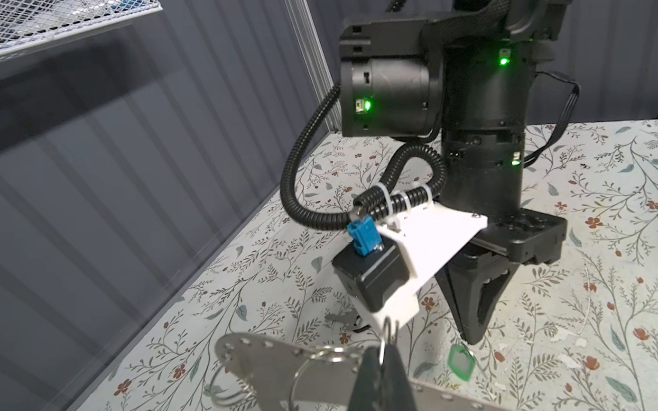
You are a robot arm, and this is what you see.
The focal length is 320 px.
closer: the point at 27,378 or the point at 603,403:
the point at 603,403
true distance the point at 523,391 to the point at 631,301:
14.7 centimetres
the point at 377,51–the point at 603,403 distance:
32.2 centimetres
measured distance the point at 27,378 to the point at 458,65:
59.3 centimetres
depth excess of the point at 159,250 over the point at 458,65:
39.5 centimetres
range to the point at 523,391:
27.8 centimetres
